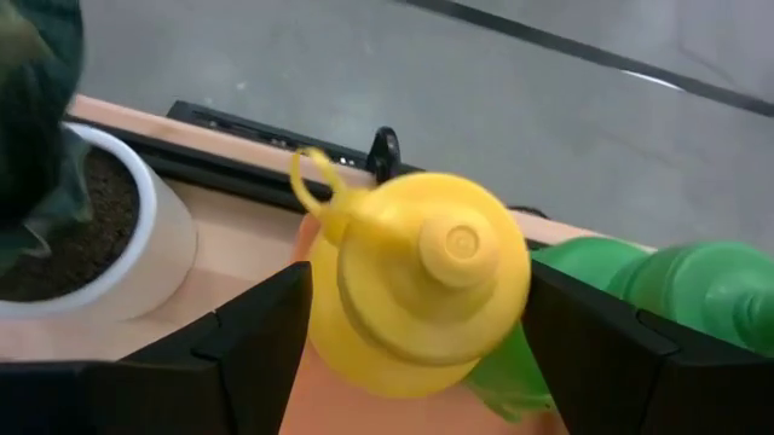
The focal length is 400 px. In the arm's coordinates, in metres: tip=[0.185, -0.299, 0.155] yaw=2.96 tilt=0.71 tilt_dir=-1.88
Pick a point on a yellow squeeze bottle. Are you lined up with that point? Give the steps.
Yellow squeeze bottle: at (416, 284)
Spot straight below the gripper: (423, 282)
Error right in the picture: about -0.006 m
Error up in the picture: about -0.004 m
Picture right, in the arm's axes = (cos(yaw), sin(yaw)) = (cos(2.96), sin(2.96)) = (-0.984, 0.181)
Picture up, in the arm's axes = (-sin(yaw), cos(yaw)) = (-0.181, -0.984)
Move = error right * picture right + error up * picture up = -0.006 * (-0.984, 0.181) + (-0.004) * (-0.181, -0.984) = (0.007, 0.003) m
Goal = tip + move = (0.185, -0.299) + (0.007, 0.003) = (0.192, -0.296) m
Distance to move = sqrt(0.007^2 + 0.003^2) = 0.008 m
Lined up (within 0.02 m)? 0.008 < 0.02, so yes
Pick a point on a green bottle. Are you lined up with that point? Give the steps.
Green bottle: at (660, 290)
Spot straight below the gripper: (423, 282)
Error right in the picture: about 0.064 m
Error up in the picture: about -0.003 m
Picture right, in the arm's axes = (cos(yaw), sin(yaw)) = (cos(2.96), sin(2.96)) = (-0.984, 0.181)
Picture up, in the arm's axes = (-sin(yaw), cos(yaw)) = (-0.181, -0.984)
Move = error right * picture right + error up * picture up = 0.064 * (-0.984, 0.181) + (-0.003) * (-0.181, -0.984) = (-0.062, 0.015) m
Goal = tip + move = (0.185, -0.299) + (-0.062, 0.015) = (0.123, -0.284) m
Distance to move = sqrt((-0.062)^2 + 0.015^2) = 0.064 m
Lined up (within 0.02 m)? 0.064 >= 0.02, so no
